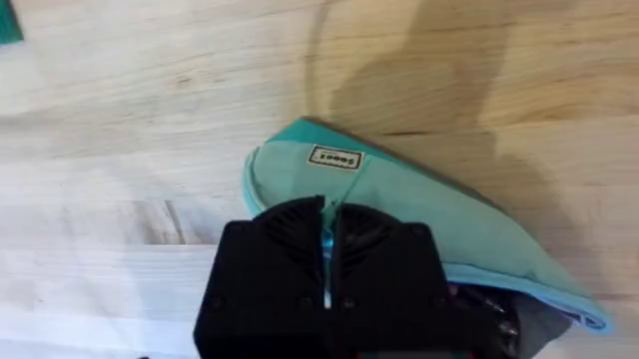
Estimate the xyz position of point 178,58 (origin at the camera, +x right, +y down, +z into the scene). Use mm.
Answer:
(-112, -89, 281)

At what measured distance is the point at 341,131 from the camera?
0.272m

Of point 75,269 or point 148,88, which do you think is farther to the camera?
point 75,269

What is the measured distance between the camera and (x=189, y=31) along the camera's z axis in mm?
272

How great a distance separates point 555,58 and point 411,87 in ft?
0.287

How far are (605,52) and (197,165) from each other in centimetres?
29.8

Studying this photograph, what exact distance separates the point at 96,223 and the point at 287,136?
0.239 meters

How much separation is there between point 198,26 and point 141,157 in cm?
12.6

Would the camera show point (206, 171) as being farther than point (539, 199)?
Yes

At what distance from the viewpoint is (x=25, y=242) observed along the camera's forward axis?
1.289 feet

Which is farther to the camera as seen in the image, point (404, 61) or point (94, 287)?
point (94, 287)

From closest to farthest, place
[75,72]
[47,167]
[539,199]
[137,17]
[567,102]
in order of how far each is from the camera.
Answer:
[567,102] < [539,199] < [137,17] < [75,72] < [47,167]

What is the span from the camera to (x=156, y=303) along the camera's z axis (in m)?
0.377

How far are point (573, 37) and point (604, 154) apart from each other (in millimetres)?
78

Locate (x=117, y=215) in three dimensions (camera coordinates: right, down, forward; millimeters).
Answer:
(-198, 40, 349)

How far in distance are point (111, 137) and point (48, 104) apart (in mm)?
66

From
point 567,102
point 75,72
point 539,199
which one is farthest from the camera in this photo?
point 75,72

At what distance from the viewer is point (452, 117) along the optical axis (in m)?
0.251

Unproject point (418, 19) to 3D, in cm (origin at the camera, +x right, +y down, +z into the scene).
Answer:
(6.1, -10.0, 23.6)

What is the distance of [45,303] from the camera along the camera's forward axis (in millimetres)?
419

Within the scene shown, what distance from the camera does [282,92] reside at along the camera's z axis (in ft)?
0.892

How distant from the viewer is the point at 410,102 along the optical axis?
254 millimetres

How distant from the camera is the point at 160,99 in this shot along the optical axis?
11.69 inches
